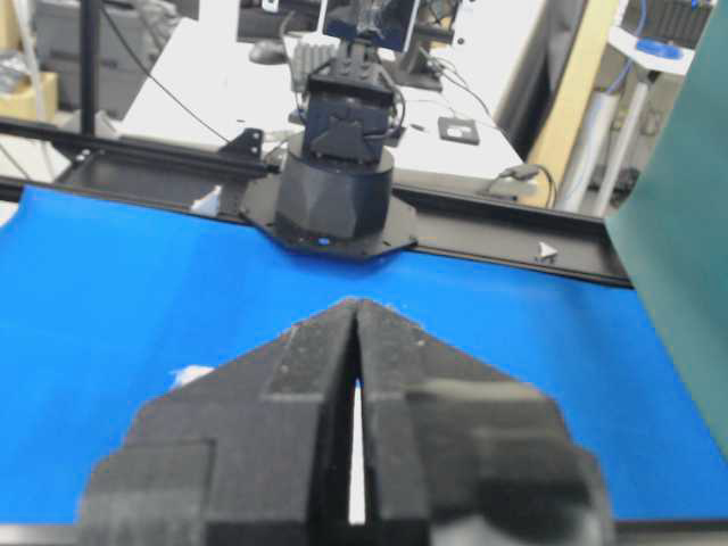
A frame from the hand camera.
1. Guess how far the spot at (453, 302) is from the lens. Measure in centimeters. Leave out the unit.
75.2
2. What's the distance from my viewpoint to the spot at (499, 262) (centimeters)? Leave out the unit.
84.5
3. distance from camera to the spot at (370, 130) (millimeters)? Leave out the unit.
728
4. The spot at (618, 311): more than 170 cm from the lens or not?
no
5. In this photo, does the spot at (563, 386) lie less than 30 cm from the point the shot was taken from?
no
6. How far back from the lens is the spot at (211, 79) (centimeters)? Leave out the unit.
125.8
